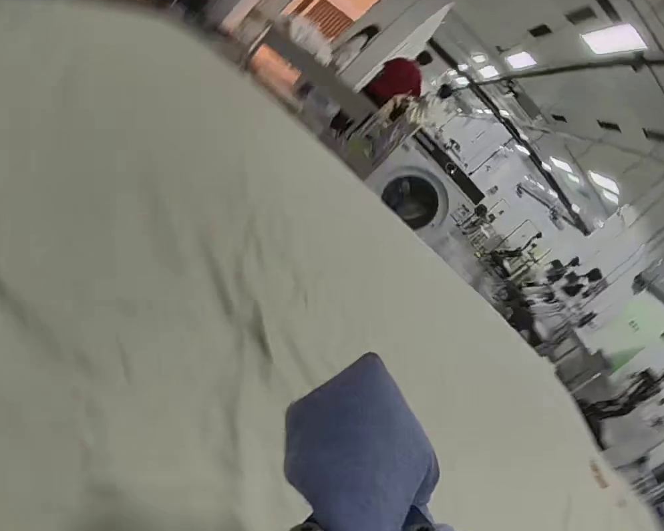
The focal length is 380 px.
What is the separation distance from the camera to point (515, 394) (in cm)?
71.1

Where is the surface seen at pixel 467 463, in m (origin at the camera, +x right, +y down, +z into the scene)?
(0.161, 0.233, 0.386)

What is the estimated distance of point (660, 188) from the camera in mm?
5716

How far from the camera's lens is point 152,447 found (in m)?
0.18

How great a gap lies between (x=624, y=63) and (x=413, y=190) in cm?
412.5

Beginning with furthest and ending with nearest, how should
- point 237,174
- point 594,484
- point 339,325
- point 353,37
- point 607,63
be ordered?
point 353,37 > point 607,63 > point 594,484 > point 237,174 > point 339,325

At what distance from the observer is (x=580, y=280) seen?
182.40 inches

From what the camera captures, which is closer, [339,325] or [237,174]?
[339,325]

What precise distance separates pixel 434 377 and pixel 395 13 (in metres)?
7.20

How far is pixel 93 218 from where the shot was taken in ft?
0.85

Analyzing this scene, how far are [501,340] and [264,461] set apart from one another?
0.91m

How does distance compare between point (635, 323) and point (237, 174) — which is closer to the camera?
point (237, 174)

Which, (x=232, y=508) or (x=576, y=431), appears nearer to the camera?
(x=232, y=508)

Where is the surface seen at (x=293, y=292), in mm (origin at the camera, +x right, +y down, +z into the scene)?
(-40, 28, 393)

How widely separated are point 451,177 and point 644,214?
6591 millimetres

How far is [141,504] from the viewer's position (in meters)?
0.15

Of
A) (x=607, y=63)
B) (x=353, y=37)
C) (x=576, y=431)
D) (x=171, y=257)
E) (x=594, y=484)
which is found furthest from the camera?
(x=353, y=37)

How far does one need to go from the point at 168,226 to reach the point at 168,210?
26mm

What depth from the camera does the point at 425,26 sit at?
6096 millimetres

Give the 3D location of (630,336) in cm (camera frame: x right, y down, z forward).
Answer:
(452.3, 88.2, 449.1)

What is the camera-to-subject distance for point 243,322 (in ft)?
1.00

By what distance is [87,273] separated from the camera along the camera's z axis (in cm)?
22.3

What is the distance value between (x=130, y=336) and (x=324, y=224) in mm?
417
